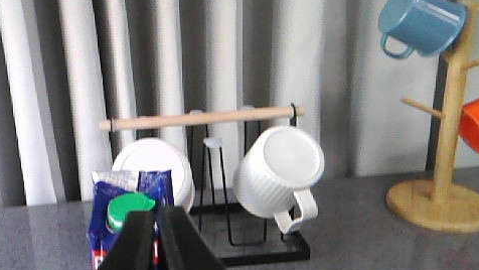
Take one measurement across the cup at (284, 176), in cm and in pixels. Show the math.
Real size ~ 7.9 cm
Edges: (247, 153), (311, 193)
Size in the image = sqrt((311 - 247)**2 + (193 - 153)**2) = 75 px
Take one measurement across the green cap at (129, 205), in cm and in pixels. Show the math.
Real size ~ 3.3 cm
Edges: (106, 221), (145, 195)
Size in the image = sqrt((145 - 106)**2 + (221 - 195)**2) = 47 px
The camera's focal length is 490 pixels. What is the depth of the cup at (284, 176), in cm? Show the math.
Distance from the camera = focal length * real size / size in the image = 490 * 7.9 / 75 = 51.6 cm
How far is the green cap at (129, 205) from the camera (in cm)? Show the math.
Distance from the camera = focal length * real size / size in the image = 490 * 3.3 / 47 = 34.4 cm
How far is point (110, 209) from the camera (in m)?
0.35
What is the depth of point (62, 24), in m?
0.68
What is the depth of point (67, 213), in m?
0.72
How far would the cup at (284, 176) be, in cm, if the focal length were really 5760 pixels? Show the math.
Distance from the camera = focal length * real size / size in the image = 5760 * 7.9 / 75 = 606.7 cm
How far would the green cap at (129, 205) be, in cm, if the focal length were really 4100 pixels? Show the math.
Distance from the camera = focal length * real size / size in the image = 4100 * 3.3 / 47 = 287.9 cm
